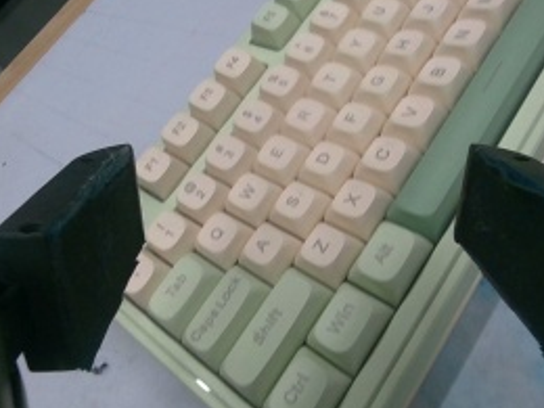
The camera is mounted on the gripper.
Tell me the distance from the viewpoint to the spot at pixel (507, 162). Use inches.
3.6
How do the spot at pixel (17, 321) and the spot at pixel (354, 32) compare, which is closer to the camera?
spot at pixel (17, 321)
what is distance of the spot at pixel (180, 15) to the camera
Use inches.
12.5
